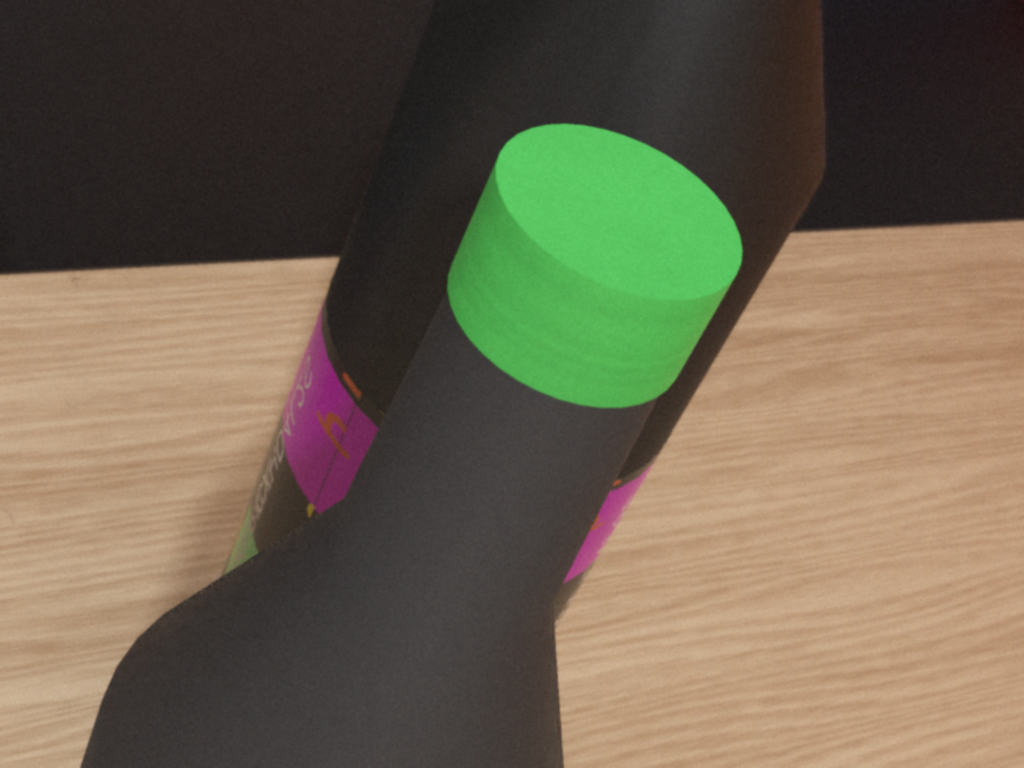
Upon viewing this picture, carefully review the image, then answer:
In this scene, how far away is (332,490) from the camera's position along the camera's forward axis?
0.39 meters

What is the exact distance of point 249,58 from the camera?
0.98 metres

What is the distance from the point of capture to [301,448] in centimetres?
39.9

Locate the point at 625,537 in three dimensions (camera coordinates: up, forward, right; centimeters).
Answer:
(-5.4, 59.8, 4.0)

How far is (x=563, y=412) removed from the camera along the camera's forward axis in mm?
194

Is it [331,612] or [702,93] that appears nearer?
[331,612]

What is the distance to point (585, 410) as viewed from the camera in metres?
0.19

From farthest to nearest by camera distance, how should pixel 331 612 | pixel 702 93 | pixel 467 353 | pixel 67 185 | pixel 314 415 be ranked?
pixel 67 185 → pixel 314 415 → pixel 702 93 → pixel 331 612 → pixel 467 353

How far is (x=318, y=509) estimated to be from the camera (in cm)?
39.7

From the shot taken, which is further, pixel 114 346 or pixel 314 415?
pixel 114 346

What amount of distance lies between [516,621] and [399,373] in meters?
0.15

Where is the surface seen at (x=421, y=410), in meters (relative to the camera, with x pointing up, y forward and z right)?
(-0.003, 0.204, -0.011)

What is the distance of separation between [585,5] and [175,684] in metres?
0.15

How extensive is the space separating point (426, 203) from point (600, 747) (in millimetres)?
243

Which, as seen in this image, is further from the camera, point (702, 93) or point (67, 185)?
point (67, 185)

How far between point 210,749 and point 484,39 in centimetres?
15.3

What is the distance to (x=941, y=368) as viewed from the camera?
0.74 m

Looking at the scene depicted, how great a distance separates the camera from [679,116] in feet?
1.04

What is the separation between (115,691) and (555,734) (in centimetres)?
6.7

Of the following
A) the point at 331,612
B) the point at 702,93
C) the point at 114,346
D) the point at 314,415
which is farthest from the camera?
the point at 114,346

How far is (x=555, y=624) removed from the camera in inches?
17.08

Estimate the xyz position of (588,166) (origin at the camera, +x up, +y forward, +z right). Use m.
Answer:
(0.025, 0.195, 0.009)
